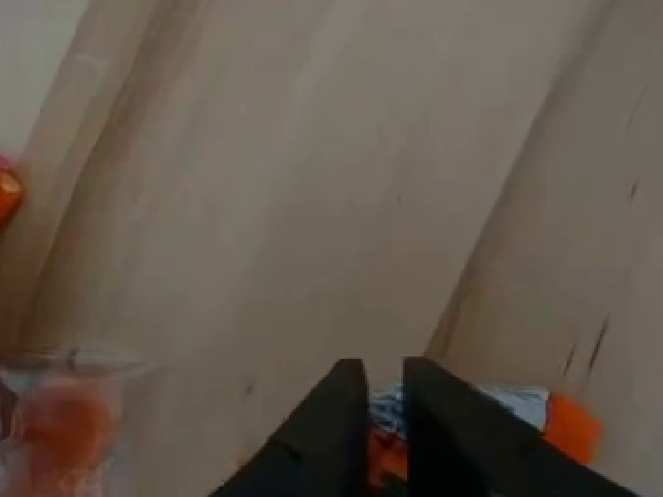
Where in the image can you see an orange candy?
(558, 427)

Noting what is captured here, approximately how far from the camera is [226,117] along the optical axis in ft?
0.413

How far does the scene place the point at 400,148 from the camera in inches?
4.95

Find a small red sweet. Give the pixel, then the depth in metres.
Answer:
(58, 432), 0.118 metres

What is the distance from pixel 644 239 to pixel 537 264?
2.2cm

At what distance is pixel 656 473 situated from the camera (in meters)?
0.125

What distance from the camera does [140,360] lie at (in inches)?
4.91

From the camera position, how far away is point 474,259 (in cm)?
12.5

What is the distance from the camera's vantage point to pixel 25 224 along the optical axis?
12.5cm

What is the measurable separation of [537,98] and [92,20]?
9.1cm

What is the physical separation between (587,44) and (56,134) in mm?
108

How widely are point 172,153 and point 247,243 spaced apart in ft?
0.077

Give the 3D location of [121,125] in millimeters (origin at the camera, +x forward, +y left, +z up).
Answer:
(126, 43, 25)

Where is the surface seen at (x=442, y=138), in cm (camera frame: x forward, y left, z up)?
(12.6, -2.2, 2.2)

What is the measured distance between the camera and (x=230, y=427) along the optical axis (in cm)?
12.5

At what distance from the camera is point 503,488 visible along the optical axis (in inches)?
2.44
